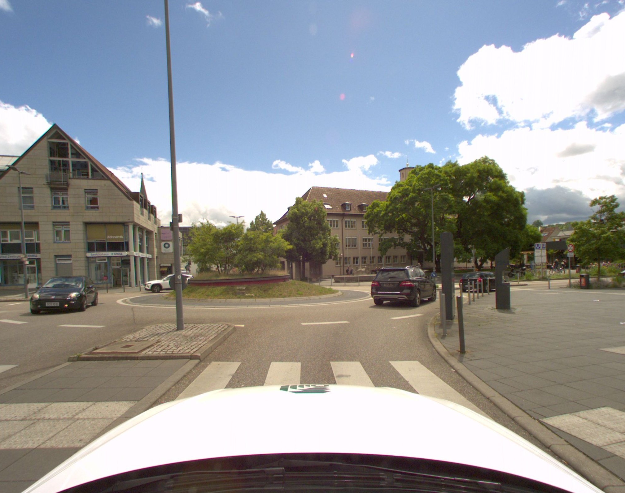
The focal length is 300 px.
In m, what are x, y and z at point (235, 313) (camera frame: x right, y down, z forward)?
(-2.93, 2.50, 11.02)

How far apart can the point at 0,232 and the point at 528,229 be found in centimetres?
6750

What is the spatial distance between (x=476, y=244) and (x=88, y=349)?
43.1 metres

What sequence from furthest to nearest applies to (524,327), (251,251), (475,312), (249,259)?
(251,251)
(249,259)
(475,312)
(524,327)

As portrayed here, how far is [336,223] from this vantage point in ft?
183

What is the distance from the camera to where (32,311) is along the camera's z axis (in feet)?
40.8

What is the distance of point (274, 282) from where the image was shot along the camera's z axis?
1877cm

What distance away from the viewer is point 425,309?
1191cm

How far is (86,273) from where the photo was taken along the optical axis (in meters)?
30.4

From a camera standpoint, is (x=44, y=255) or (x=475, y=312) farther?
(x=44, y=255)

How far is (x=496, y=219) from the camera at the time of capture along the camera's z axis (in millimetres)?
40129

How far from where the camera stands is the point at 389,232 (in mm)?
52389

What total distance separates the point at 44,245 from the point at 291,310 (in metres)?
31.2

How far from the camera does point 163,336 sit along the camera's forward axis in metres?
6.39

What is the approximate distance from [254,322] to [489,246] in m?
39.7

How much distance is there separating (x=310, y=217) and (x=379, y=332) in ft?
125

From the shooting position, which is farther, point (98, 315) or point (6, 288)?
point (6, 288)

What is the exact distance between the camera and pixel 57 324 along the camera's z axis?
891 centimetres

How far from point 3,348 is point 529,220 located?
5133cm

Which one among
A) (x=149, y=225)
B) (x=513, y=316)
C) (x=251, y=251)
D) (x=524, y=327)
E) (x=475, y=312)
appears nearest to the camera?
(x=524, y=327)

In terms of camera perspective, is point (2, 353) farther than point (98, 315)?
No

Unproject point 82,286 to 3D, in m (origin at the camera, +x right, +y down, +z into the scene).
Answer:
(-10.58, 1.84, 13.25)

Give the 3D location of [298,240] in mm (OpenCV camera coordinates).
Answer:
(-2203, -765, 43450)
